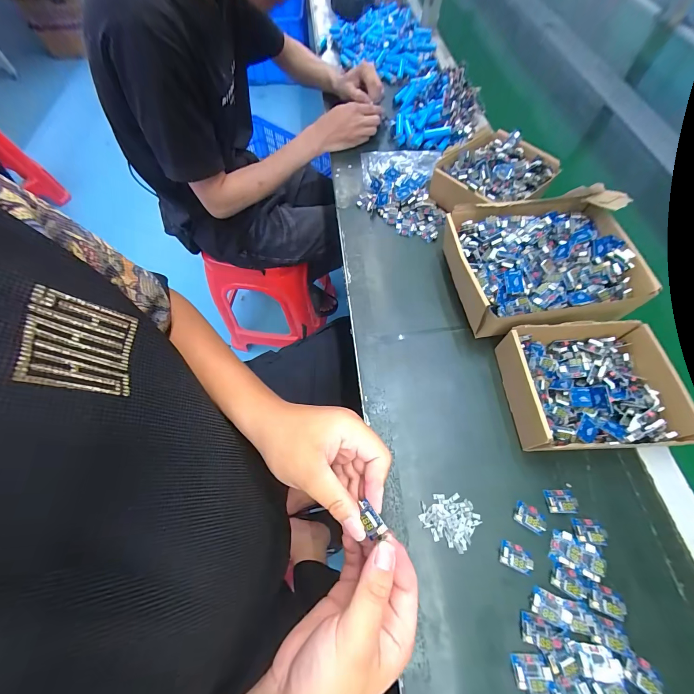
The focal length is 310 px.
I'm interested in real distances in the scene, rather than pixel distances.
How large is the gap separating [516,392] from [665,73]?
1.732m

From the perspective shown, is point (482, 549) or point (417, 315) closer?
point (482, 549)

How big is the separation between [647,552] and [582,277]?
307 millimetres

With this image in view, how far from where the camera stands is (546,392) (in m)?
0.358

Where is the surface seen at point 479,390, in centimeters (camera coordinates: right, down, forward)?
(17.0, 5.6, 39.3)

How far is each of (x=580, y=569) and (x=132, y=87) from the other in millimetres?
850

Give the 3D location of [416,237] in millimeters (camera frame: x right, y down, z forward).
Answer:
(116, -183, 511)

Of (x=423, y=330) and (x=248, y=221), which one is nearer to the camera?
(x=423, y=330)

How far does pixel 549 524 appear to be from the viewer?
0.320 meters

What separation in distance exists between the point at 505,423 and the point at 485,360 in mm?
84

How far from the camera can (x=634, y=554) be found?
316 mm

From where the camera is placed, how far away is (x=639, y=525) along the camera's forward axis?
0.321 meters

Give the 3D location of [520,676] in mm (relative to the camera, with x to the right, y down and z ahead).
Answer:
(151, 286, 265)

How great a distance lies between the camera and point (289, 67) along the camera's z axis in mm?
812

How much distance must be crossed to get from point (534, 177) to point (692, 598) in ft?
1.827

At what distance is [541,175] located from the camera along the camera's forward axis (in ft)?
1.662

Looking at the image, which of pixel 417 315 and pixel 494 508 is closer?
pixel 494 508

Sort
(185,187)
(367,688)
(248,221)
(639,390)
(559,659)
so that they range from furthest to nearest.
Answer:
(248,221) → (185,187) → (639,390) → (559,659) → (367,688)

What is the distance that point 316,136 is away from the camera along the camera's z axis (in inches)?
23.37

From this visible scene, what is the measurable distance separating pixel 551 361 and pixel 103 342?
449mm

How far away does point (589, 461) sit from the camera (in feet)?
1.146

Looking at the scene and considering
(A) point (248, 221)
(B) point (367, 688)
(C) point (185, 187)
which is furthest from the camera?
(A) point (248, 221)

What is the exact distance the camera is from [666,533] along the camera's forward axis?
316 mm
